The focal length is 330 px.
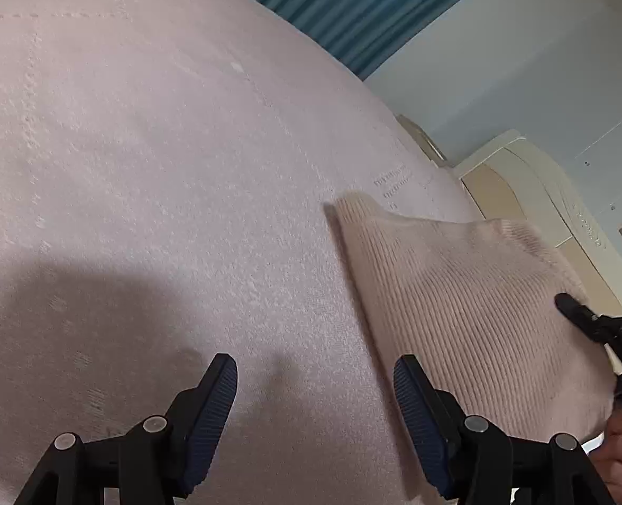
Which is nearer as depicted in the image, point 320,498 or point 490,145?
point 320,498

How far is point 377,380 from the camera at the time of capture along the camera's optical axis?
0.790ft

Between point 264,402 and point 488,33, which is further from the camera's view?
point 488,33

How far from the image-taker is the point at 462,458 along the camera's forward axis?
62 millimetres

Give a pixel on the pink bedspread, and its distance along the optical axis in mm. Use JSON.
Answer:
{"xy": [135, 164], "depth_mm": 194}

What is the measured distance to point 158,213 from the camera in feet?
0.603

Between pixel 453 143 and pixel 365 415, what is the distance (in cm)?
245.9

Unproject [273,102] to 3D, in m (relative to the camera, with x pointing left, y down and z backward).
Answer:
(0.055, -0.224, -0.449)

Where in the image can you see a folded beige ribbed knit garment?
[468,312]

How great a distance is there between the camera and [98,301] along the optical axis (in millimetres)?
126

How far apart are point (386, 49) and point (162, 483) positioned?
2387mm

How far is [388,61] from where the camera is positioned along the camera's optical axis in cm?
194.8

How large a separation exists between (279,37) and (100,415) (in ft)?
3.397

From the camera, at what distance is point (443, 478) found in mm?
59

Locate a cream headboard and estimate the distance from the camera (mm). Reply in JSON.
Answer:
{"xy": [532, 185], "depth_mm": 1494}

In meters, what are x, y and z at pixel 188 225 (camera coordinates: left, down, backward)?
(0.078, -0.018, -0.197)

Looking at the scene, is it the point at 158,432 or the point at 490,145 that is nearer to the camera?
the point at 158,432

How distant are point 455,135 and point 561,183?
3.402ft

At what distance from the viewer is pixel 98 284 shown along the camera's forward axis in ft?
0.428

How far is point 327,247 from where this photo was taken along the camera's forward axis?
0.304 meters
